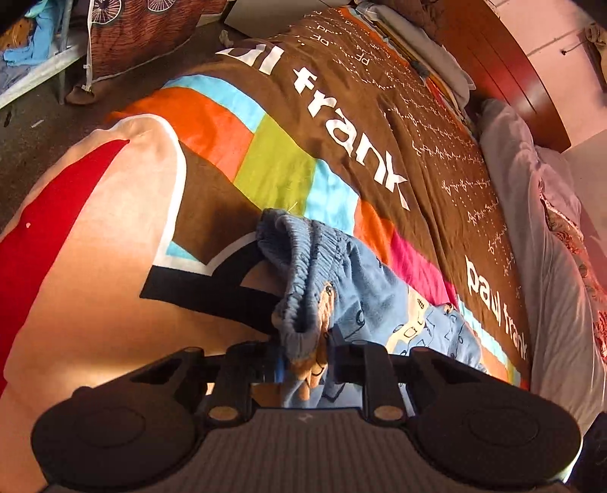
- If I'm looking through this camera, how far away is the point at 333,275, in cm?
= 14.8
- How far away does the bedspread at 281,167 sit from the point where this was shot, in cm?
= 22.1
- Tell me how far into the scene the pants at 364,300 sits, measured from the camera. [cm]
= 17.3
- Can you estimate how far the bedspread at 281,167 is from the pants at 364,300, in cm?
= 12.5
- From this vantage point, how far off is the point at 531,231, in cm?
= 65.6
